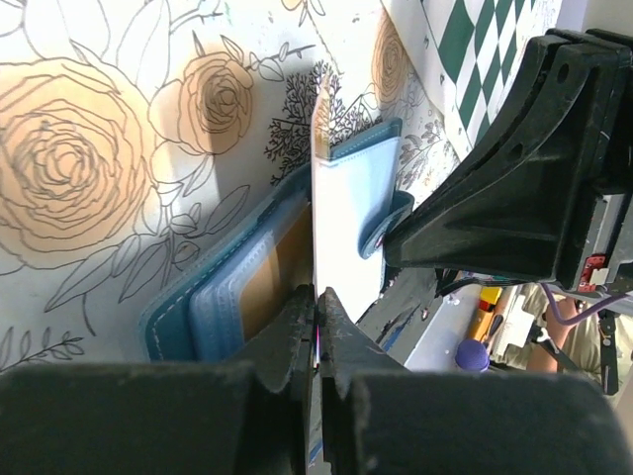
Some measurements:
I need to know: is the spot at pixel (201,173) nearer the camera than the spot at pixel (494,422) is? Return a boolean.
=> false
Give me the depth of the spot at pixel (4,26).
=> 2.7 inches
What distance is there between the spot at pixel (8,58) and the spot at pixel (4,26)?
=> 0.2 inches
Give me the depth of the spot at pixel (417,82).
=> 8.6 inches
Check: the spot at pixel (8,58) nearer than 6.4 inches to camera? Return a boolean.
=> true
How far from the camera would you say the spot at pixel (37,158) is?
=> 3.1 inches
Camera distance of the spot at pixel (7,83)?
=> 2.8 inches
